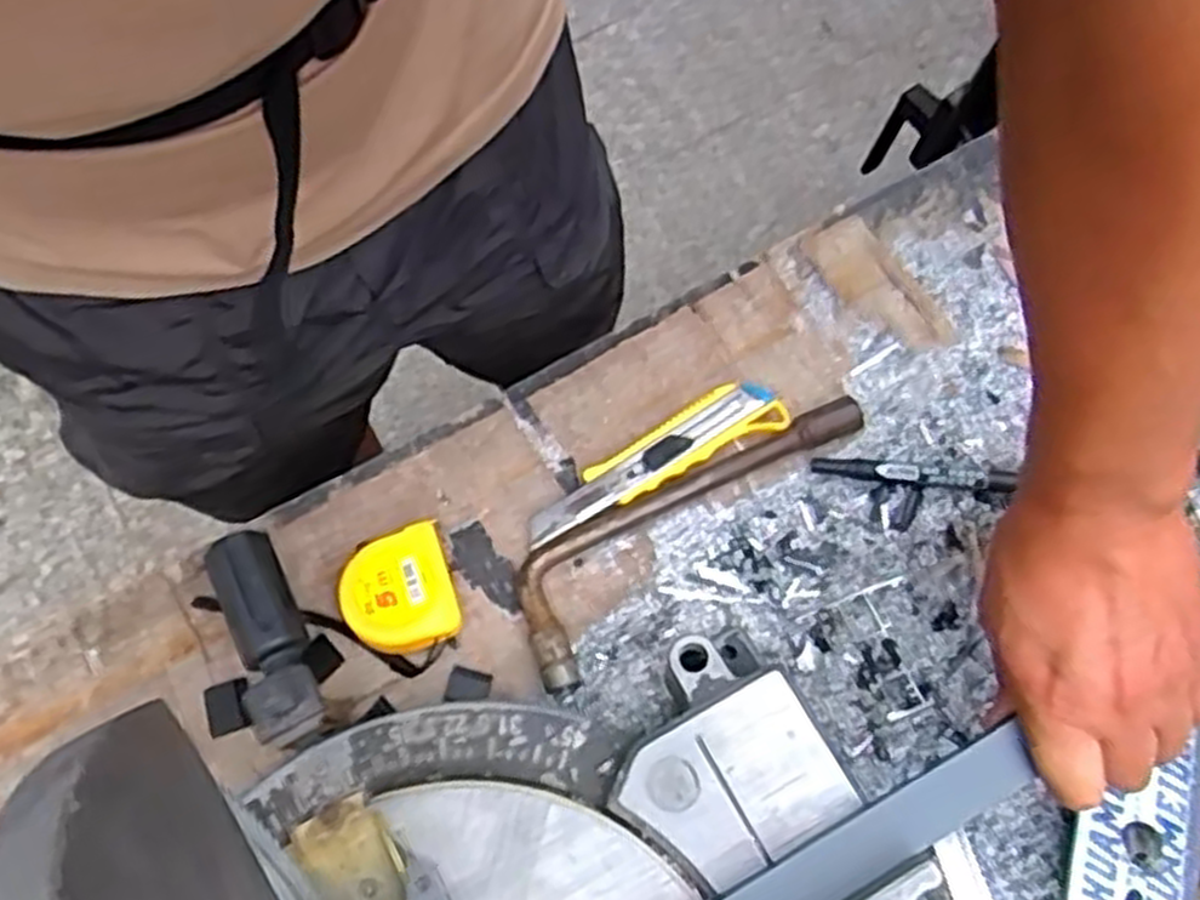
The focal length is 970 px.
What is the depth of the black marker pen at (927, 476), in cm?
61.7
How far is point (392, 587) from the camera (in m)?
0.57
